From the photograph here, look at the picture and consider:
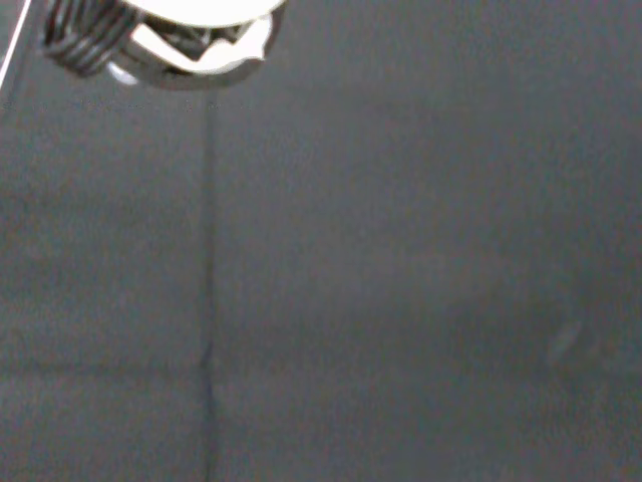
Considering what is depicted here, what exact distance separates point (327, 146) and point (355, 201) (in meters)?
0.042

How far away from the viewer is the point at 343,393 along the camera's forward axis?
319mm

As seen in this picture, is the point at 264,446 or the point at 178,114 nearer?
the point at 264,446

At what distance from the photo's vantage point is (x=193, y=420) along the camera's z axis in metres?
0.294

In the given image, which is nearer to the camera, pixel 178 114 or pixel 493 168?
pixel 178 114

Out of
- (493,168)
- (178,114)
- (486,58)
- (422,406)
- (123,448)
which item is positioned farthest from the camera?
(486,58)

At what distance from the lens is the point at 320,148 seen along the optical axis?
38.7 centimetres

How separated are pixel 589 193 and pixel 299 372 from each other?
247mm

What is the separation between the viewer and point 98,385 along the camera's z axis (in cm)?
29.0

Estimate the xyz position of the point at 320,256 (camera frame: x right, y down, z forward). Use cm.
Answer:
(-0.2, 0.8, 35.2)

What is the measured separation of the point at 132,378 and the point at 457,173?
0.783 ft

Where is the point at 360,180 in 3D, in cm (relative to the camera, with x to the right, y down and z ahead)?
(2.3, -3.9, 38.3)

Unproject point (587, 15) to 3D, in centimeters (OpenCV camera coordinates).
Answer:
(22.1, -19.0, 51.9)

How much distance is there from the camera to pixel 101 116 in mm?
356

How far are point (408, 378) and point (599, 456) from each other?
4.51 inches

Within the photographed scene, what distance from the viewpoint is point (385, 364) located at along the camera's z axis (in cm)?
33.2

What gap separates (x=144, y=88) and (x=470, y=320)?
0.783 feet

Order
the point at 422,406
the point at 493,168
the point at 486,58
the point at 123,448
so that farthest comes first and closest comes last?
the point at 486,58 → the point at 493,168 → the point at 422,406 → the point at 123,448

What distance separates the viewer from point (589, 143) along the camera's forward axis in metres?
0.451

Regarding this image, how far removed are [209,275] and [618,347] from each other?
0.249 metres

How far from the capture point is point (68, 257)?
31.4cm

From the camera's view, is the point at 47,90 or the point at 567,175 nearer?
the point at 47,90

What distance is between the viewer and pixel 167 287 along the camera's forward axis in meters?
0.320
